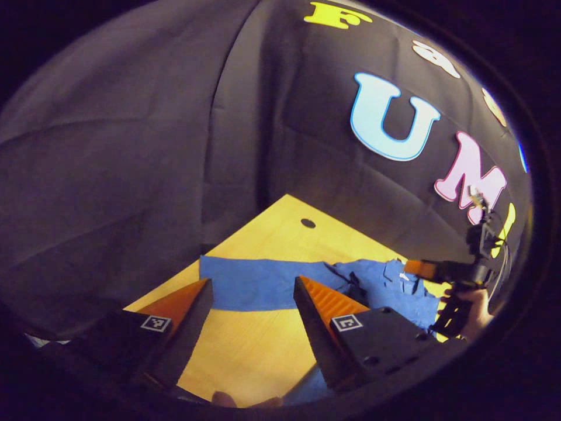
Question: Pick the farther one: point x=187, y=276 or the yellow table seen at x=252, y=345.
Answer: Point x=187, y=276 sits farther back.

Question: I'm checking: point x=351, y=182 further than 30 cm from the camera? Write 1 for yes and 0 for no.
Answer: 1

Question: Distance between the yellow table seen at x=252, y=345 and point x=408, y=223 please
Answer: That's roughly 71.2 cm.

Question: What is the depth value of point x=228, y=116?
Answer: I'd say 57.5 cm.

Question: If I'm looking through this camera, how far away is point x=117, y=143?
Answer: I'd say 34.5 cm.

